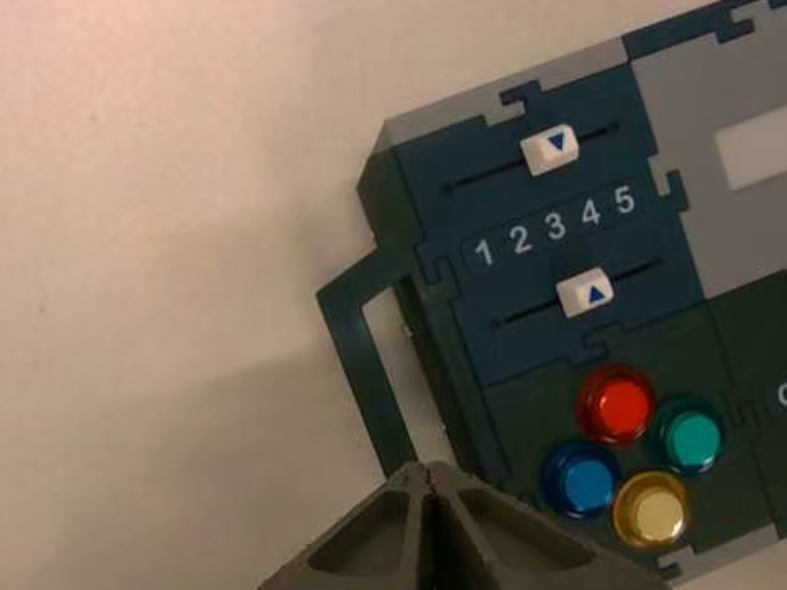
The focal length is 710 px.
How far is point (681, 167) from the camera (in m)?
0.281
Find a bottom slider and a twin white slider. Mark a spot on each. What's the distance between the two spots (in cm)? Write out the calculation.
Bottom slider: pixel (586, 292), depth ≈ 26.6 cm
Twin white slider: pixel (550, 149), depth ≈ 25.9 cm
Offset in the image plane ≈ 5.4 cm
Depth offset = 26.6 - 25.9 = 0.7 cm
Total distance = √(offset in the image plane² + depth offset²) = √(5.4² + 0.7²) = 5.4 cm
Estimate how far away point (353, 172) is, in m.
0.353
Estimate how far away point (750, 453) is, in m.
0.295
